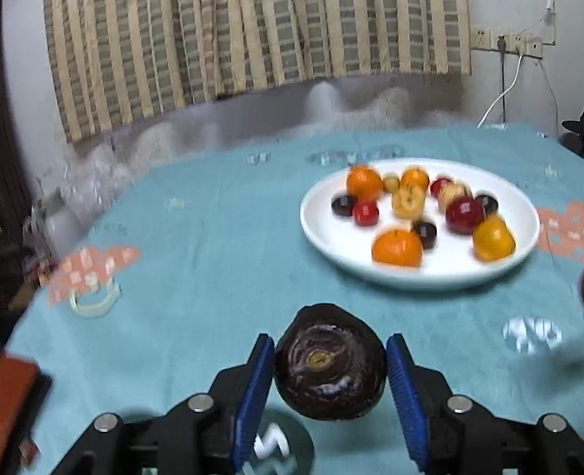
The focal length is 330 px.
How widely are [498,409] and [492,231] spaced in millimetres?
157

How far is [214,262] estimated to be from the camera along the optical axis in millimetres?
346

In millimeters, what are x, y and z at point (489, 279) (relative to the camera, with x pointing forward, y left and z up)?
(231, -160, -32)

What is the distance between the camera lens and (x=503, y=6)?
2.596ft

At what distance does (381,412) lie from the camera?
177 millimetres

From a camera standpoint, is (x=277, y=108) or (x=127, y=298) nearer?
(x=127, y=298)

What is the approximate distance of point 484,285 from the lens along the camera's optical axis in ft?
0.810

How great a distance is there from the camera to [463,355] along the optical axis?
197mm

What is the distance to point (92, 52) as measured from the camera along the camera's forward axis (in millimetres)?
833

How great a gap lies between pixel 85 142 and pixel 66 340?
1.146m

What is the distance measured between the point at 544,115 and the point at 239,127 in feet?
3.956

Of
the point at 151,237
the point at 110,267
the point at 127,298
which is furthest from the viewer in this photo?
the point at 151,237

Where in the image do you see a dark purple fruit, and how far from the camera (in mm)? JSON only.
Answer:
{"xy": [330, 363], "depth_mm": 113}

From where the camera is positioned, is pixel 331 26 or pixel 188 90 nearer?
pixel 331 26

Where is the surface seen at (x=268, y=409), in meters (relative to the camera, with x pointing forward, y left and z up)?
(0.194, 0.018, -0.112)

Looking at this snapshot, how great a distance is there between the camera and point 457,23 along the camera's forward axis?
0.760 metres

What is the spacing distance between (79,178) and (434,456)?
1.184 metres

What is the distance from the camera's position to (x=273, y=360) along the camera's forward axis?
0.116 metres
